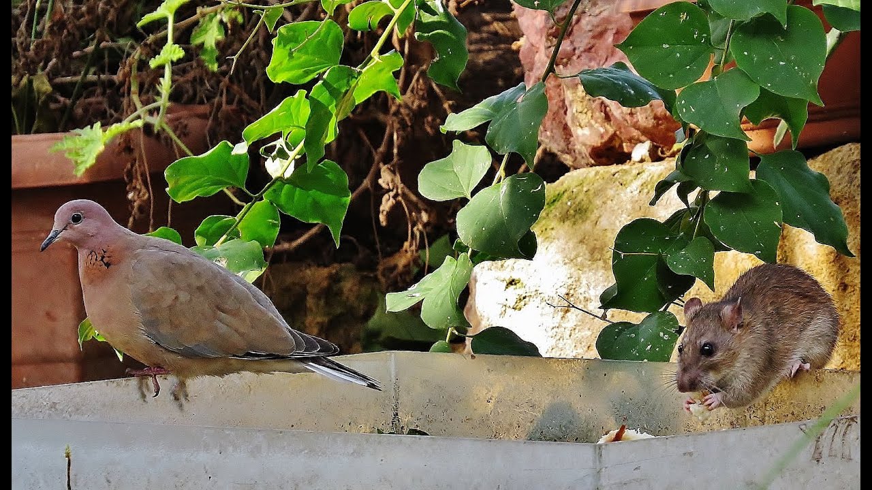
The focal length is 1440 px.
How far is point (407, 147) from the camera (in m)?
1.526
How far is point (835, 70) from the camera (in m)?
1.085
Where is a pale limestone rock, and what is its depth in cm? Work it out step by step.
Pixel: (591, 241)
Opposite edges: (473, 276), (856, 235)
Span in pixels = √((856 − 473)² + (276 − 235)²) = 385 px
Real span ≈ 33.4 cm
Distance from the camera = focal length × real span ÷ span in pixels = 1440 × 33.4 ÷ 385 = 124.9 cm
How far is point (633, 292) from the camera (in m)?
0.956
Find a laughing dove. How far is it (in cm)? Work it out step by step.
Pixel: (181, 307)
Opposite edges: (45, 239), (380, 388)
Span in pixels = √((380 − 45)² + (388 − 239)²) = 367 px
Real span ≈ 22.5 cm
Distance from the camera = focal length × real span ÷ span in pixels = 1440 × 22.5 ÷ 367 = 88.3 cm
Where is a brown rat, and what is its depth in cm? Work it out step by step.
Pixel: (756, 335)
Opposite edges: (678, 383), (826, 292)
Span in pixels = √((826 − 678)² + (383 − 292)²) = 174 px
Real span ≈ 11.9 cm
Distance from the camera = focal length × real span ÷ span in pixels = 1440 × 11.9 ÷ 174 = 98.5 cm
